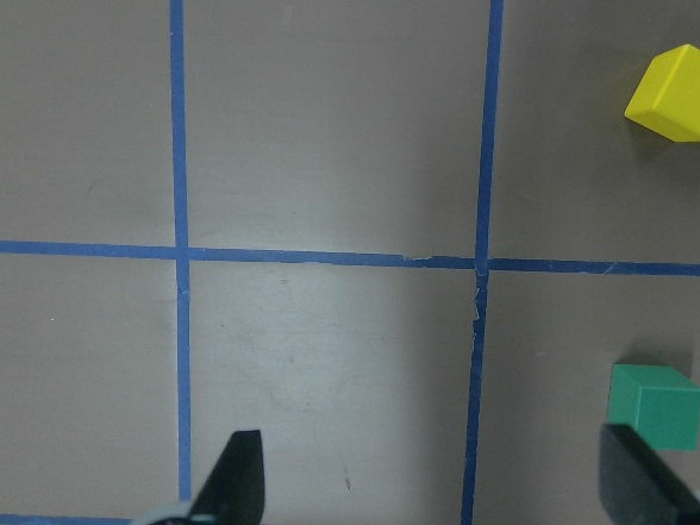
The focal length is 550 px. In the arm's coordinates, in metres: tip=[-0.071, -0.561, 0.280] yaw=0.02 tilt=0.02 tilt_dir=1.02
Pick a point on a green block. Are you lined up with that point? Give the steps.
Green block: pixel (651, 399)
Spot straight below the gripper: (397, 279)
Offset right in the picture: about 0.186 m
Offset up in the picture: about -0.088 m
Picture right, in the arm's axes = (cos(yaw), sin(yaw)) = (cos(0.02), sin(0.02)) = (1.000, 0.020)
Picture up, in the arm's axes = (-sin(yaw), cos(yaw)) = (-0.020, 1.000)
Move = offset right * picture right + offset up * picture up = 0.186 * (1.000, 0.020) + (-0.088) * (-0.020, 1.000) = (0.188, -0.084) m
Goal = tip + move = (-0.071, -0.561) + (0.188, -0.084) = (0.117, -0.645) m
Length of the move = sqrt(0.188^2 + (-0.084)^2) = 0.206 m
Lined up (within 0.02 m)? 0.206 >= 0.02, so no
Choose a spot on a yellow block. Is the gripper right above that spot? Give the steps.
Yellow block: pixel (686, 93)
Spot straight below the gripper: (397, 279)
Offset right in the picture: about 0.201 m
Offset up in the picture: about 0.134 m
Picture right, in the arm's axes = (cos(yaw), sin(yaw)) = (cos(0.02), sin(0.02)) = (1.000, 0.020)
Picture up, in the arm's axes = (-sin(yaw), cos(yaw)) = (-0.020, 1.000)
Move = offset right * picture right + offset up * picture up = 0.201 * (1.000, 0.020) + 0.134 * (-0.020, 1.000) = (0.198, 0.138) m
Goal = tip + move = (-0.071, -0.561) + (0.198, 0.138) = (0.127, -0.423) m
Length of the move = sqrt(0.198^2 + 0.138^2) = 0.241 m
Lined up (within 0.02 m)? 0.241 >= 0.02, so no
